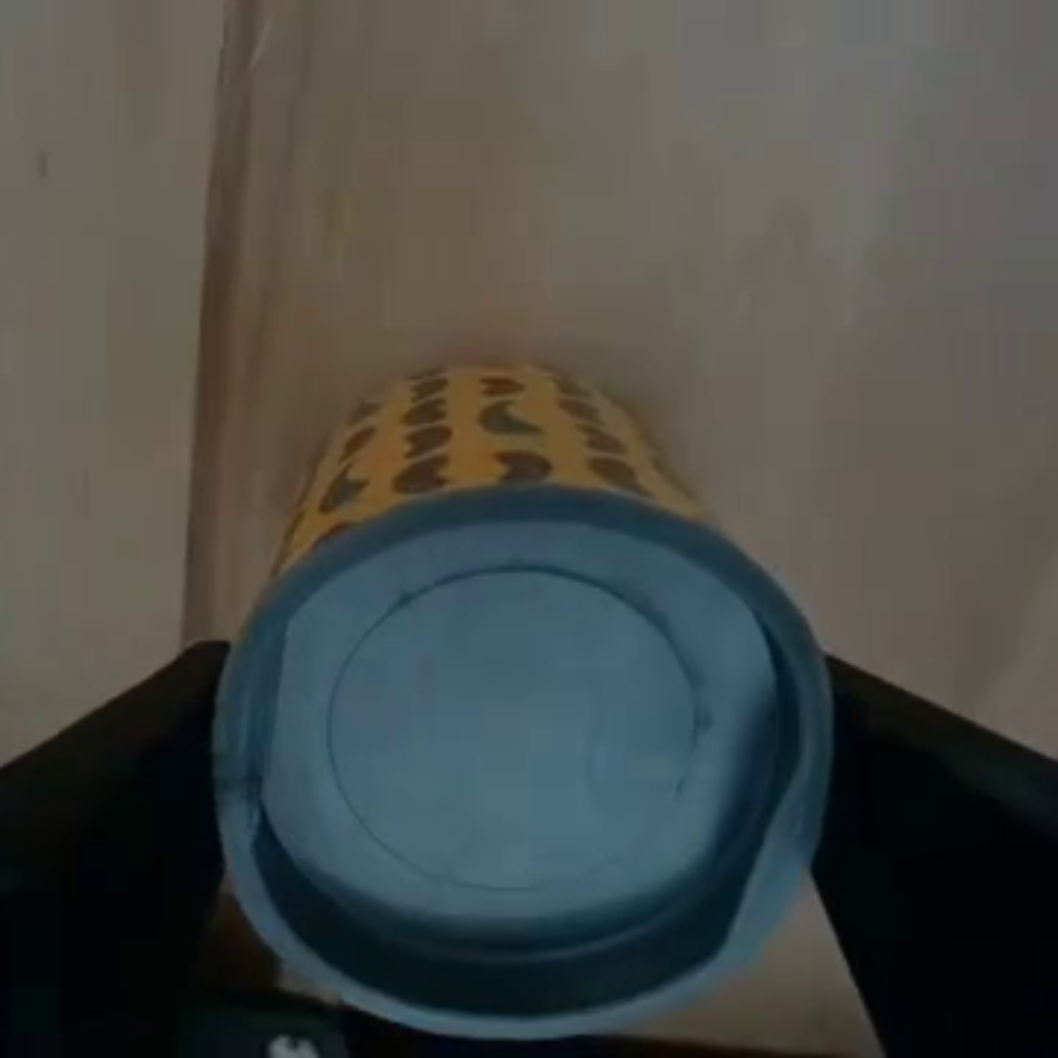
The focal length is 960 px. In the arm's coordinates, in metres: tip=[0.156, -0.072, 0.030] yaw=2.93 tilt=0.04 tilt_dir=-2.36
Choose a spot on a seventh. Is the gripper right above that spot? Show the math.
Seventh: at (506, 706)
Spot straight below the gripper: (529, 704)
Gap right in the image ≈ -0.003 m
Gap up in the image ≈ 0.005 m
Image right, in the arm's axes = (cos(yaw), sin(yaw)) = (cos(2.93), sin(2.93)) = (-0.978, 0.210)
Image up, in the arm's axes = (-sin(yaw), cos(yaw)) = (-0.210, -0.978)
Move = gap right * image right + gap up * image up = -0.003 * (-0.978, 0.210) + 0.005 * (-0.210, -0.978) = (0.002, -0.006) m
Goal = tip + move = (0.156, -0.072) + (0.002, -0.006) = (0.158, -0.078) m
Distance to move = sqrt(0.002^2 + (-0.006)^2) = 0.006 m
Lined up (within 0.02 m)? 0.006 < 0.02, so yes
